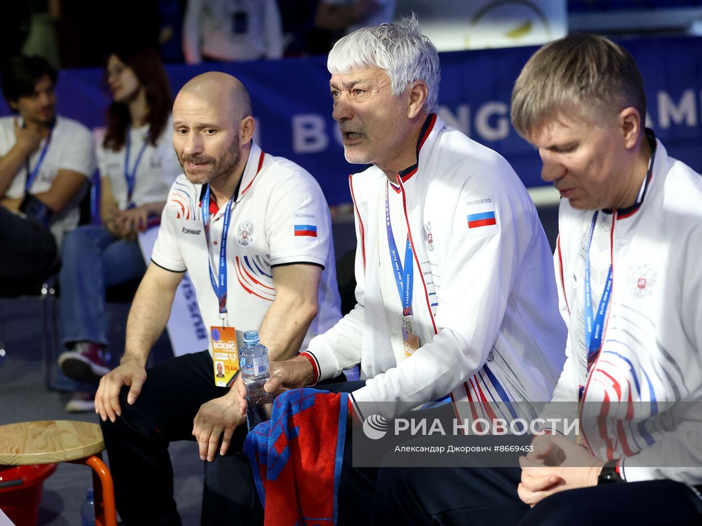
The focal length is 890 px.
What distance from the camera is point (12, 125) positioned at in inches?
196

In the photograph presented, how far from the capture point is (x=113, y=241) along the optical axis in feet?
14.8

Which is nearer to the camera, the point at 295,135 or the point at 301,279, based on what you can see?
the point at 301,279

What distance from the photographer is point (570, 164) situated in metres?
1.70

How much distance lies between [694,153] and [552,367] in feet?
19.5

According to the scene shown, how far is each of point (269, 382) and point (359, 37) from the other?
0.95 metres

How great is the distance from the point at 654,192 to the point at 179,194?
1.80 meters

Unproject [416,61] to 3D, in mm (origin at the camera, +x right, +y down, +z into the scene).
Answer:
(175, -535, 2377)

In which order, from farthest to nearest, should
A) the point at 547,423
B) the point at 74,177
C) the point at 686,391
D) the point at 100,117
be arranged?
1. the point at 100,117
2. the point at 74,177
3. the point at 547,423
4. the point at 686,391

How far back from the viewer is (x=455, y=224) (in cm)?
219

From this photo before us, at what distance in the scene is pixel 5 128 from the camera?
4.98 meters

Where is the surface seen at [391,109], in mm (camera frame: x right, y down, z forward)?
(109, -410, 2377)

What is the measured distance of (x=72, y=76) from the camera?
6.57 m

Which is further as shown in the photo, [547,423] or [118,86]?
[118,86]

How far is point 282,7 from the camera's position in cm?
1002

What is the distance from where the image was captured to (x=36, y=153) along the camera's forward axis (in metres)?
4.85

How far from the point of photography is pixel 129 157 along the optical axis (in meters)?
4.71

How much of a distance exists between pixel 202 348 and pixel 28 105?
1.82 metres

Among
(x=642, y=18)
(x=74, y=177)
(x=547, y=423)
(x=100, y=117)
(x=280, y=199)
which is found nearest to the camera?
(x=547, y=423)

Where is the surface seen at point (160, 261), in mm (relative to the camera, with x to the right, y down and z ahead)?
(-660, -5, 3093)

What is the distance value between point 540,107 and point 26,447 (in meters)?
1.72

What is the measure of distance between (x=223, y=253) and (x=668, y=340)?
1.63m

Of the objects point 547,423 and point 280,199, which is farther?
point 280,199
